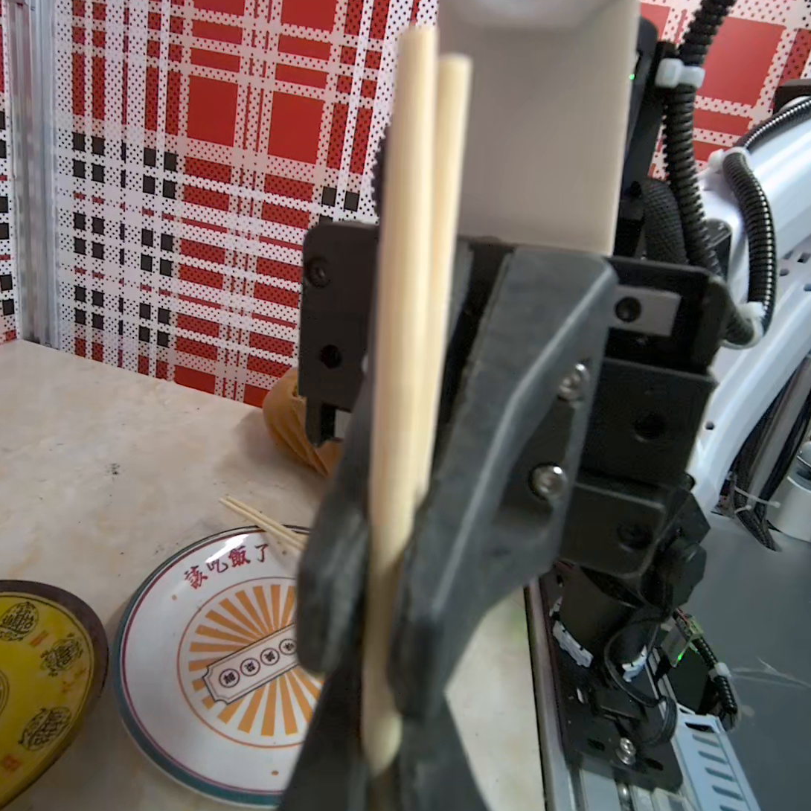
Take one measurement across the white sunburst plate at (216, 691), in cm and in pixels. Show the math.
Actual size ≈ 17.3 cm
Edge pixels: (177, 779), (264, 534)
Size in pixels = sqrt((264 - 177)^2 + (779 - 534)^2) = 260 px
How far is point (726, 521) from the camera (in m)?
0.614
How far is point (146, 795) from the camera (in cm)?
25.0
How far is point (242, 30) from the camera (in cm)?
61.2
